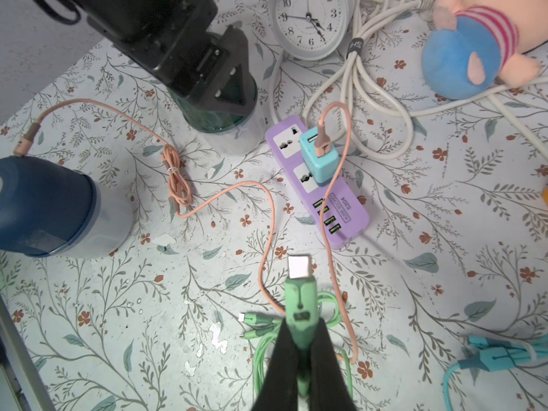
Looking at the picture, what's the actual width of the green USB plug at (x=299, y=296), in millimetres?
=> To grasp the green USB plug at (x=299, y=296), the gripper must open about 11 mm.
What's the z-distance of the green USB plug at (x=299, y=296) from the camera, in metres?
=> The estimated depth of the green USB plug at (x=299, y=296) from the camera is 0.08 m.
